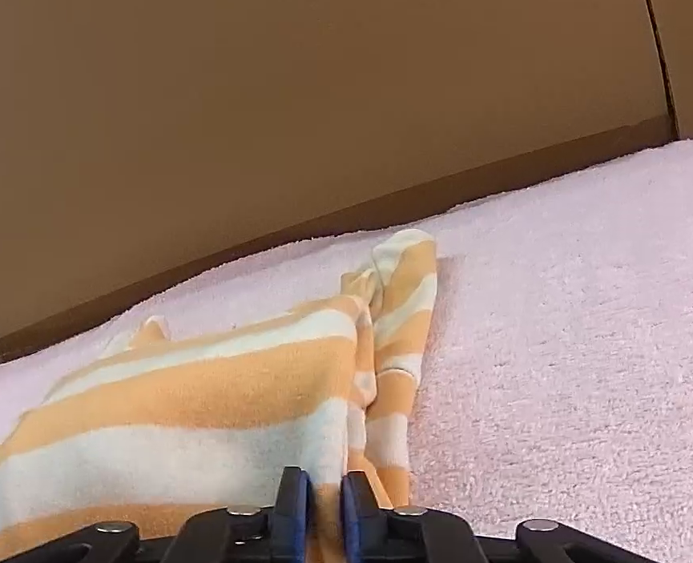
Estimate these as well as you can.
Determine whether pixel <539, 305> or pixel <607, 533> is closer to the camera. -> pixel <607, 533>
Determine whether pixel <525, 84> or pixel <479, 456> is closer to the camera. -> pixel <479, 456>
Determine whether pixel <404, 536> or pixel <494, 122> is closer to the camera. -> pixel <404, 536>
